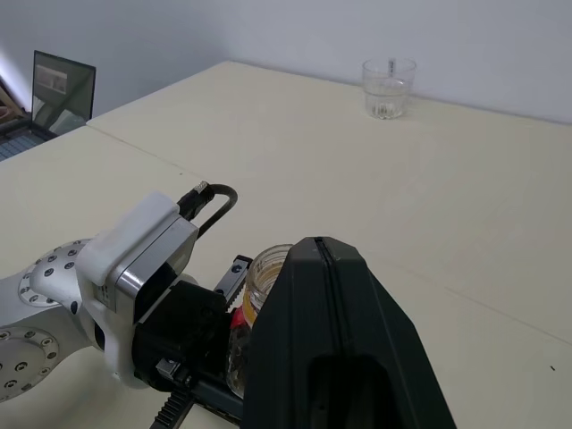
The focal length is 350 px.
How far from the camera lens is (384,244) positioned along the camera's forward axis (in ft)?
1.237

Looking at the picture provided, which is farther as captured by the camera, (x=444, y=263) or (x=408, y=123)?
(x=408, y=123)

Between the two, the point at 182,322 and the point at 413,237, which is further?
the point at 413,237

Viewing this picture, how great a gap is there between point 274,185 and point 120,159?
0.279 metres

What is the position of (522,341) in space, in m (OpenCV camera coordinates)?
(0.200, 0.105, 0.290)

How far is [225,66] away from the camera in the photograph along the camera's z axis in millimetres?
864

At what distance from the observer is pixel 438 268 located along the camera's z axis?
34.9 cm

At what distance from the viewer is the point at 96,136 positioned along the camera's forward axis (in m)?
0.650

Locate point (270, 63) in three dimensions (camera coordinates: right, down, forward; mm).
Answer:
(-27, -348, 806)

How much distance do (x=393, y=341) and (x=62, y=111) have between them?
106.4cm

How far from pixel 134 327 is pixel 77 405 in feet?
0.558

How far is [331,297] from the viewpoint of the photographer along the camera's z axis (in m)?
0.067

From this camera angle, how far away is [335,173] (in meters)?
0.479

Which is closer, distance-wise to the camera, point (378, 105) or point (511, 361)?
point (511, 361)

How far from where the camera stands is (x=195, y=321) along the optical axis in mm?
173

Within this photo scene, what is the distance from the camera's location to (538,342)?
289mm

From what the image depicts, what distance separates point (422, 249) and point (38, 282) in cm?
33.2

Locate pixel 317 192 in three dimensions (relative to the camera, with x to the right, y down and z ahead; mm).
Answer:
(46, -29, 450)

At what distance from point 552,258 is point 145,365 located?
1.259 feet

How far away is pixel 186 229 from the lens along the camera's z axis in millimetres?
152

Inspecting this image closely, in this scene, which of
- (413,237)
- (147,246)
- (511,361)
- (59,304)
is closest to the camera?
(147,246)

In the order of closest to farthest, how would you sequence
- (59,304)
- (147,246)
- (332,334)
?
(332,334)
(147,246)
(59,304)
